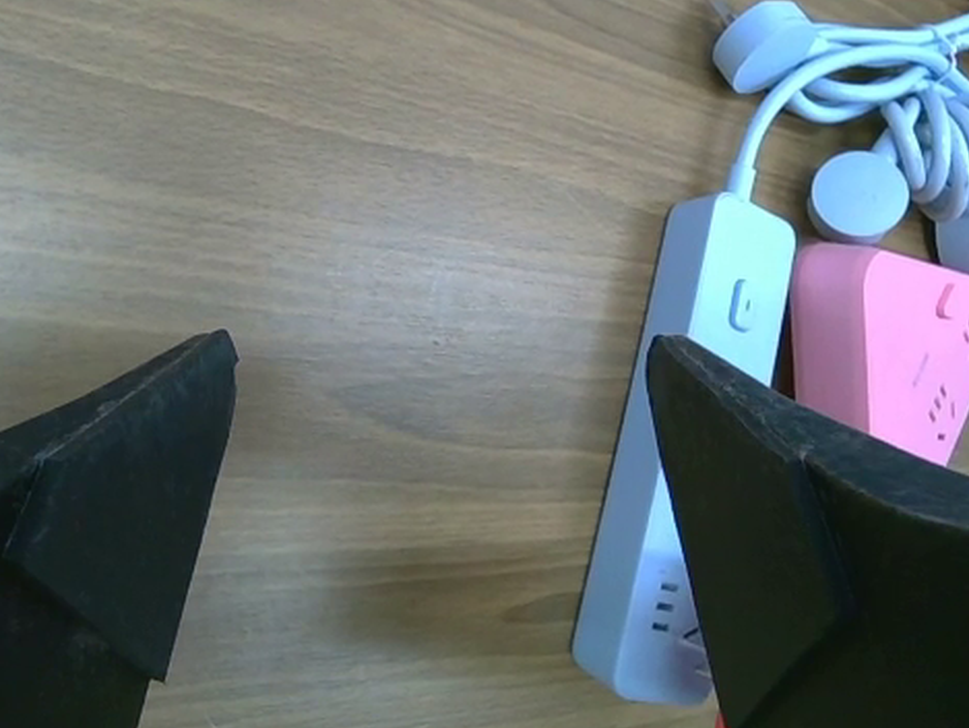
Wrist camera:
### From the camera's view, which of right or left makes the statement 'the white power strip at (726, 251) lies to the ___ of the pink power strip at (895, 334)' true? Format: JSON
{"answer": "left"}

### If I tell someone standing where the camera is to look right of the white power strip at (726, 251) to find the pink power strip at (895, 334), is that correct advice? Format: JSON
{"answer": "yes"}

